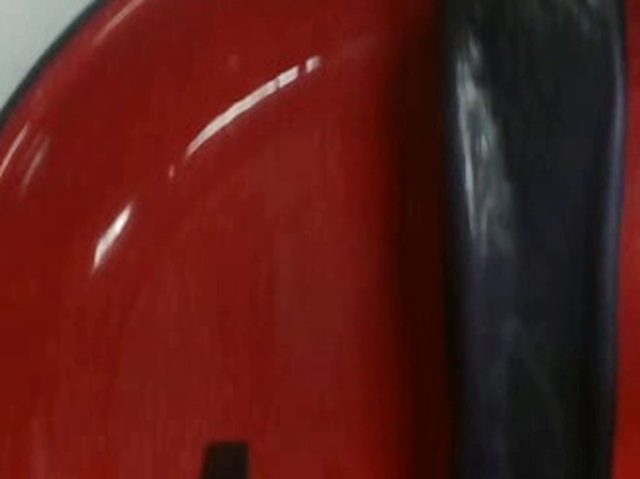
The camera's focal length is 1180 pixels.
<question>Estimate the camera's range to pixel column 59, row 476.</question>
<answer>258 mm</answer>
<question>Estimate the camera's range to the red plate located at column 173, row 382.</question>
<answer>261 mm</answer>
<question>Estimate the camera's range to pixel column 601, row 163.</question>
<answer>245 mm</answer>
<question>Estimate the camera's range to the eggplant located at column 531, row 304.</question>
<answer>242 mm</answer>
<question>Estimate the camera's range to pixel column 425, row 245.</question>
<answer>263 mm</answer>
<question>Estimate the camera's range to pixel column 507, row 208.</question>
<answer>245 mm</answer>
